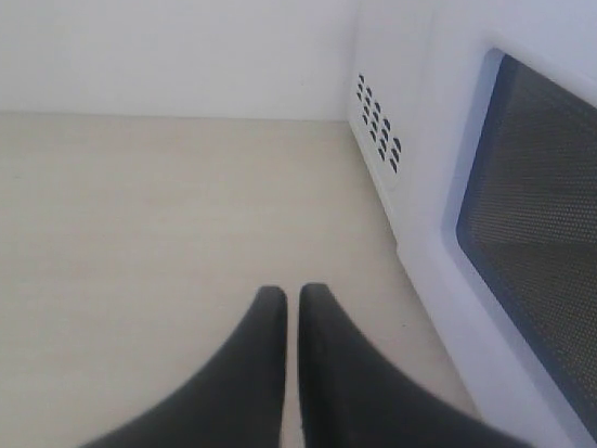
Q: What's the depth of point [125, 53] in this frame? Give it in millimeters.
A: Looks like 610 mm.
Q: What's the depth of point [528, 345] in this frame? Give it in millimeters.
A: Looks like 274 mm.
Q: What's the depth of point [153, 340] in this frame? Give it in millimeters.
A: Looks like 359 mm.
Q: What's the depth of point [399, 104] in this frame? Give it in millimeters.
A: Looks like 437 mm.
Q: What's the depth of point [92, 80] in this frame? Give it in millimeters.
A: Looks like 627 mm.
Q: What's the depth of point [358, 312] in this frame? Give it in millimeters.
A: Looks like 393 mm.
